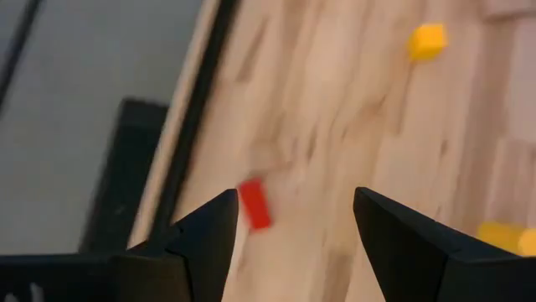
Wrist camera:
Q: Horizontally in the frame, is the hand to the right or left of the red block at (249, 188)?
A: Right.
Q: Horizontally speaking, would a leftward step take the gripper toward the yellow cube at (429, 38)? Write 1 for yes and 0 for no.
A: 0
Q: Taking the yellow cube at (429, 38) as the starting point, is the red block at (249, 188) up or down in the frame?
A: Down.
